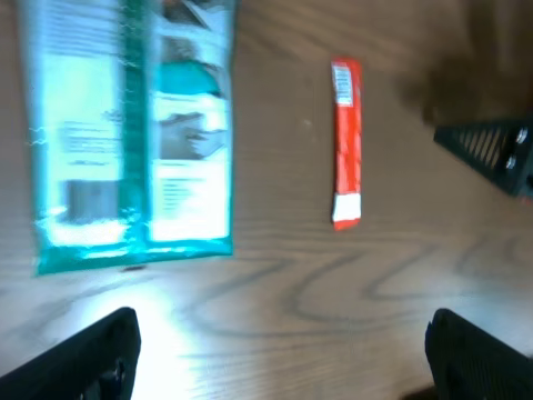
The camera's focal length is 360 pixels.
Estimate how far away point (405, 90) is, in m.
0.37
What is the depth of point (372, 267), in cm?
38.5
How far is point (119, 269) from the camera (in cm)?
27.4
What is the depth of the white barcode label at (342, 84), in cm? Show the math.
Real size ≈ 3.5 cm
Edges: (341, 66), (345, 105)
Size in the image = √((345 − 341)² + (105 − 66)²) = 39 px
Depth = focal length × real size ÷ size in the image = 360 × 3.5 ÷ 39 = 32.3 cm
